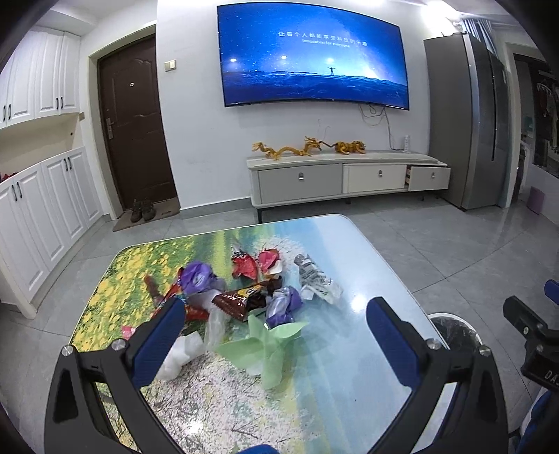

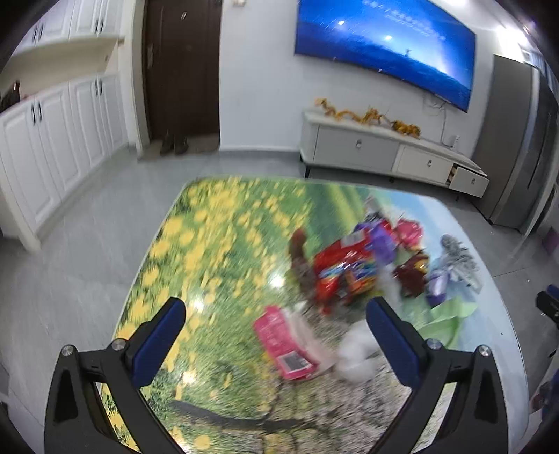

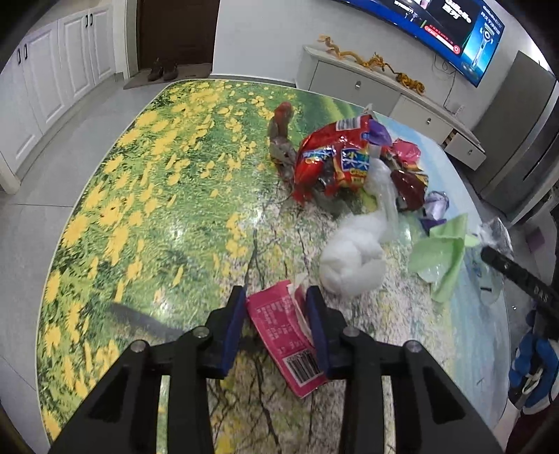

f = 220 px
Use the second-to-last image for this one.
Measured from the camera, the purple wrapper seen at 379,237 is 0.196 m away.
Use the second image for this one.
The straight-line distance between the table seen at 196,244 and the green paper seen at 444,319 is 0.303 m.
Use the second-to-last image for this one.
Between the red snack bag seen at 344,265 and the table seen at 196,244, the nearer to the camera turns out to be the red snack bag.
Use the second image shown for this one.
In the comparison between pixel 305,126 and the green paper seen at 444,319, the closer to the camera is the green paper seen at 444,319.
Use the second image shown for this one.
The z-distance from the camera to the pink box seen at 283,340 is 0.167 m.
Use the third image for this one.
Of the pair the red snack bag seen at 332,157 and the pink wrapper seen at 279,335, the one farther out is the red snack bag.
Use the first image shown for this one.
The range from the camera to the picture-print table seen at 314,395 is 0.175 m.
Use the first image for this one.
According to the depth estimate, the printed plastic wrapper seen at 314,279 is 0.264 m from the camera.
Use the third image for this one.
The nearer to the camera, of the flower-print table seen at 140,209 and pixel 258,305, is pixel 258,305.
